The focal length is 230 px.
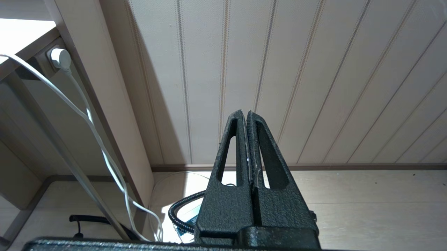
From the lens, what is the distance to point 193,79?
2.220 feet

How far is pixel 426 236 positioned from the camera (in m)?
0.879

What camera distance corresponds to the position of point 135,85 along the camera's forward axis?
2.273 ft

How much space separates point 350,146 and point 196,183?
663 millimetres

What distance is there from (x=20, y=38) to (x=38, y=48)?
0.024m

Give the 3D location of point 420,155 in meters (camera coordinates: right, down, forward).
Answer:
(0.891, 0.128, 1.016)

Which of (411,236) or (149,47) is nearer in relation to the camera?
(149,47)

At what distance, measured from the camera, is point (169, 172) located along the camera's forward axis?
102.5cm

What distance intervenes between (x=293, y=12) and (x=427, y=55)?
17.97 inches

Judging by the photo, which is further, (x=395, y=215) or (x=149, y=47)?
(x=395, y=215)

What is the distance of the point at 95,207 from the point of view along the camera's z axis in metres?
0.922

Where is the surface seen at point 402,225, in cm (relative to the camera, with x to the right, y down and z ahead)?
(72.2, 39.8, 90.5)

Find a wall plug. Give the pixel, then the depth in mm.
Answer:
(59, 57), 383 mm

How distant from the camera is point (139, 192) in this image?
79.6 centimetres

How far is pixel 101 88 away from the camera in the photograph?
0.522m

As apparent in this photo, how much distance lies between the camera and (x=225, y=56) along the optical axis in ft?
2.061

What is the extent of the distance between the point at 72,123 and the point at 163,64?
0.419m

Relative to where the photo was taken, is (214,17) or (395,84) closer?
(214,17)
